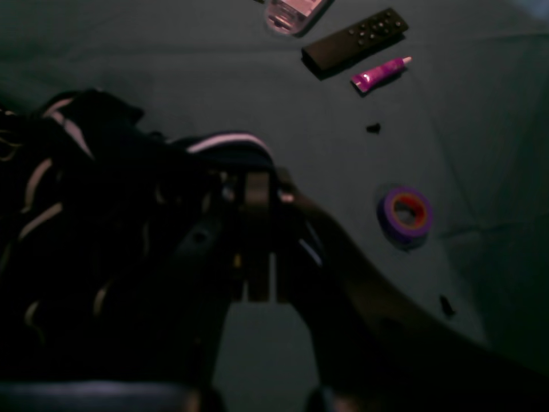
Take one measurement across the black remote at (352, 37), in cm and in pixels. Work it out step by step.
Real size ≈ 4.1 cm
Opposite edges: (347, 27), (362, 56)
Size in the image = √((362 - 347)² + (56 - 27)²) = 33 px
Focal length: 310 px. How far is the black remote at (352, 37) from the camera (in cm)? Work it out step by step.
Depth = focal length · real size / size in the image = 310 · 4.1 / 33 = 38.5 cm
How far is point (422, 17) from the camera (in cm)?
42.6
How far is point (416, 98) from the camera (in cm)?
37.4
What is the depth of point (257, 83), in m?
0.334
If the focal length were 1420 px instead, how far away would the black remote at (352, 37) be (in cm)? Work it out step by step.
Depth = focal length · real size / size in the image = 1420 · 4.1 / 33 = 176.4 cm
